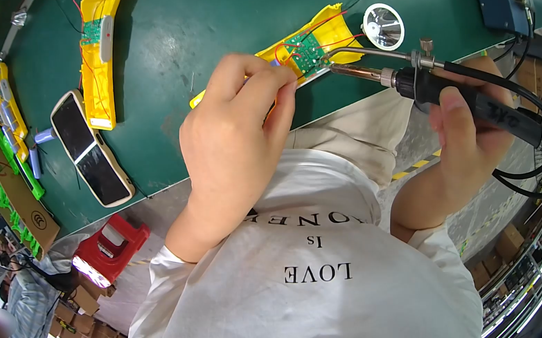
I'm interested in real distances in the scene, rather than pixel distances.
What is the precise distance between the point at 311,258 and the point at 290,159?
0.182 metres

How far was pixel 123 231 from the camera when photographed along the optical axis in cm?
118.7

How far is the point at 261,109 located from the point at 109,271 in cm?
140.1

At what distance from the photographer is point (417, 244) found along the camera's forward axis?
0.753 feet

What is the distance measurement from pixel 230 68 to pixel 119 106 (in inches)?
6.35

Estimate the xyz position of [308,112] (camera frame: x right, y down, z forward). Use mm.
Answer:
(38, -55, 207)

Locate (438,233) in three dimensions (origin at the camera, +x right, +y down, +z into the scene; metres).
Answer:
(0.226, 0.090, 0.215)

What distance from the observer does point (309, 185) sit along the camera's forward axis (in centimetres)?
31.6

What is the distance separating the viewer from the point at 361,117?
382 millimetres

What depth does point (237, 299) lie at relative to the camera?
16.4 centimetres

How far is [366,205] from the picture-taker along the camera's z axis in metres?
0.336

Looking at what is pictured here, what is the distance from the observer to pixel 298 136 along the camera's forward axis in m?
0.382

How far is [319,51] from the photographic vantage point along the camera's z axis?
152 millimetres

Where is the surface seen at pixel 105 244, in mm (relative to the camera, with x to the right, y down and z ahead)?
(-1220, 592, 1187)

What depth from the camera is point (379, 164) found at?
1.243ft
